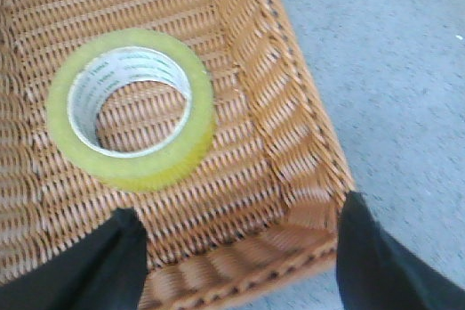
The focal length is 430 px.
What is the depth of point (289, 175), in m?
0.323
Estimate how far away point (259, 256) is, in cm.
28.3
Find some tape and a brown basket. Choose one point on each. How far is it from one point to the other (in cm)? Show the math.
Tape: at (123, 57), depth ≈ 31.3 cm
Brown basket: at (245, 227), depth ≈ 32.1 cm
Gap in the image plane ≈ 15.1 cm
Depth gap = 32.1 - 31.3 = 0.8 cm
Total distance = sqrt(gap in the image plane^2 + depth gap^2) = sqrt(15.1^2 + 0.8^2) = 15.1 cm
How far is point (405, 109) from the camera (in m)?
0.369
